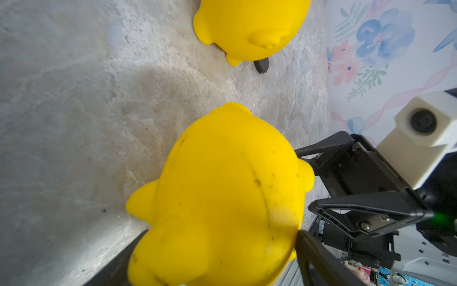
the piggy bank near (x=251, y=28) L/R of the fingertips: right
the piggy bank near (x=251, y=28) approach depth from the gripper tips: 0.096 meters
